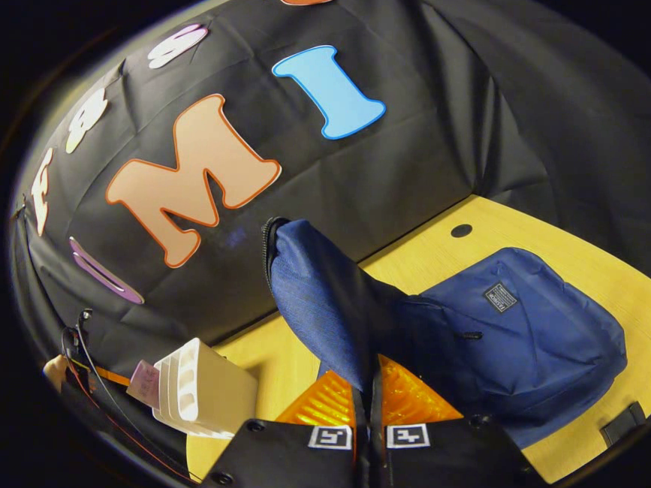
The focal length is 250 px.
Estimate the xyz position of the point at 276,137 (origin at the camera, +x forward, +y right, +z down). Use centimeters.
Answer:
(45.9, -11.2, -25.6)

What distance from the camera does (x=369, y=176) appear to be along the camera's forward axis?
497 millimetres

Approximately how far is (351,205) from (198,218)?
0.35 meters

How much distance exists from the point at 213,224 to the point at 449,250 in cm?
51.8

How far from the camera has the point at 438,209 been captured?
0.54 m

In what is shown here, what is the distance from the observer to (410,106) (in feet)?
1.47

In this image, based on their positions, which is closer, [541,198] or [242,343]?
[541,198]

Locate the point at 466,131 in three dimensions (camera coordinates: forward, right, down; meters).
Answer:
(0.454, 0.327, -0.323)

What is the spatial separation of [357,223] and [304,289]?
0.43 meters

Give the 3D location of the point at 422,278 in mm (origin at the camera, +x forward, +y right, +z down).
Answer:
(442, 190, 78)

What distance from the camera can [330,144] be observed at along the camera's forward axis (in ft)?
1.55

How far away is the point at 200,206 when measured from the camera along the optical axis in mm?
474

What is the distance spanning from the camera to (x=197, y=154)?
1.424 ft

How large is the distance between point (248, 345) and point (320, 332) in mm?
595

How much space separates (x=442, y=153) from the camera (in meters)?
0.48

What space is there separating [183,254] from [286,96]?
467 millimetres

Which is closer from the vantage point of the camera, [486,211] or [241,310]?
[486,211]

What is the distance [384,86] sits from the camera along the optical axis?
1.444 ft

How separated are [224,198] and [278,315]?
0.38 meters

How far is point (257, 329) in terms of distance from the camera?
2.102ft

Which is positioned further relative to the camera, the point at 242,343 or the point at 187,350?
the point at 242,343
